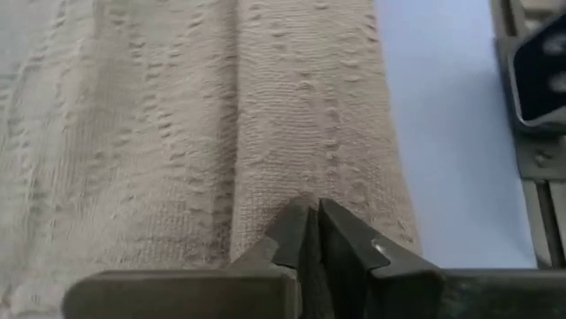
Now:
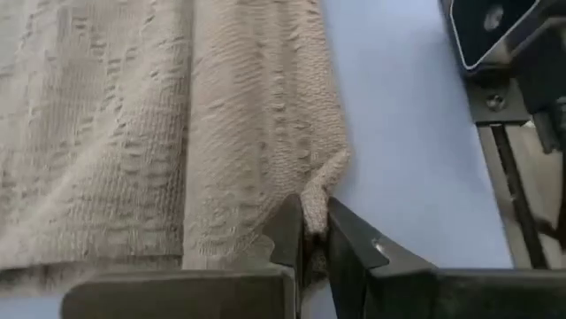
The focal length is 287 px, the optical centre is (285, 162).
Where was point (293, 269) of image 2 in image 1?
on the gripper
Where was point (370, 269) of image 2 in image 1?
on the gripper
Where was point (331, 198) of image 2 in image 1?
on the gripper
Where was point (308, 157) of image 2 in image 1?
hidden
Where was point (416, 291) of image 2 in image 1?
on the gripper
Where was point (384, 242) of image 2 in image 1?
on the gripper
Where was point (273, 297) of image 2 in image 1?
on the gripper
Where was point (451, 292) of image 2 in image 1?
on the gripper
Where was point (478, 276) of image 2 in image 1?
on the gripper
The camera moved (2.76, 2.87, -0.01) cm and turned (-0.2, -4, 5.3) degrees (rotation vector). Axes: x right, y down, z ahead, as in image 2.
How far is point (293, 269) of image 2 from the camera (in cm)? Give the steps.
Match in image 1: it moves with the camera, so can't triangulate
Estimated depth ≈ 5.8 cm
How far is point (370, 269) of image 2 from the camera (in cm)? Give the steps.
Match in image 1: it moves with the camera, so can't triangulate
Estimated depth ≈ 5.8 cm
